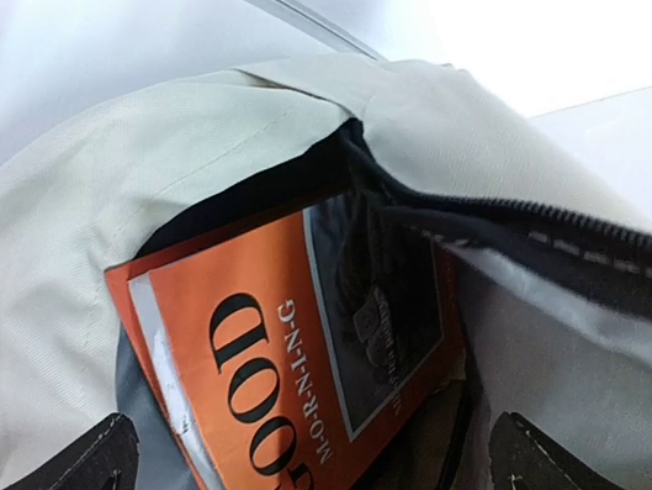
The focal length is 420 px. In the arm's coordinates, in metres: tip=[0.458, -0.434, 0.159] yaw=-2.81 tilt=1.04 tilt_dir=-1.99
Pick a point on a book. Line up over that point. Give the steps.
Book: pixel (255, 395)
Where the gripper would land: (173, 398)
Error right in the image ≈ 0.039 m
Error up in the image ≈ -0.002 m
Image right, in the arm's axes = (cos(yaw), sin(yaw)) = (cos(-2.81), sin(-2.81)) = (-0.946, -0.326)
Image up, in the arm's axes = (-sin(yaw), cos(yaw)) = (0.326, -0.946)
Move = error right × image right + error up × image up = 0.039 × (-0.946, -0.326) + (-0.002) × (0.326, -0.946) = (-0.038, -0.011) m
New position = tip + move = (0.458, -0.434) + (-0.038, -0.011) = (0.420, -0.445) m
Distance to move = √((-0.038)² + (-0.011)²) = 0.040 m
Lined up before the move (within 0.02 m)? 0.040 ≥ 0.02, so no
